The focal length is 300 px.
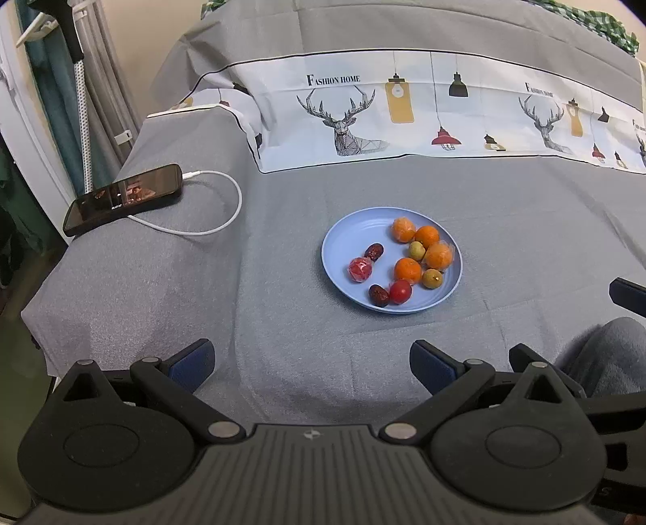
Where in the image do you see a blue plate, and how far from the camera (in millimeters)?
(351,238), 452 millimeters

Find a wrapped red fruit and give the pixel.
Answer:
[359, 269]

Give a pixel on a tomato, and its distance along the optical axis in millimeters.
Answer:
[400,291], 363 millimeters

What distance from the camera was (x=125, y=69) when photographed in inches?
27.85

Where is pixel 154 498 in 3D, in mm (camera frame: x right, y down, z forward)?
(-28, 40, 35)

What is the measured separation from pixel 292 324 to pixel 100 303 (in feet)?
0.757

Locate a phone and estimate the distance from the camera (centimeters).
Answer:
(123, 197), 30.1 centimeters

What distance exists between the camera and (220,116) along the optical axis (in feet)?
1.551

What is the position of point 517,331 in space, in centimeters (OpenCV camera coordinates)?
(26.8, 8.3, 32.6)

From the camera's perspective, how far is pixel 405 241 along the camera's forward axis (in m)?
0.437

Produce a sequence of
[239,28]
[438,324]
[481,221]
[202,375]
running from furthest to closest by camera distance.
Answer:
[239,28] > [481,221] > [438,324] > [202,375]

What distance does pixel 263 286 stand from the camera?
0.419 m

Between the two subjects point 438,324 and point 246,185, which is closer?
point 438,324

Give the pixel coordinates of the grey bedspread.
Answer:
[283, 330]

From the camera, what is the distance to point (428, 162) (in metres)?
0.596

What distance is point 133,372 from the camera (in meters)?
0.081

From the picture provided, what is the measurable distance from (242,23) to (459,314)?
0.764m

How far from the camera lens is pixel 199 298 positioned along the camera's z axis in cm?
29.7

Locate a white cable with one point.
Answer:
(240, 198)

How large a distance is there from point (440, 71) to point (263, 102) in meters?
0.451

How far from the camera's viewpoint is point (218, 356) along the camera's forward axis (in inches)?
11.62

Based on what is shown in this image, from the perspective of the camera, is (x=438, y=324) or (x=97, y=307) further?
(x=438, y=324)

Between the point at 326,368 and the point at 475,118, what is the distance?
0.726 meters
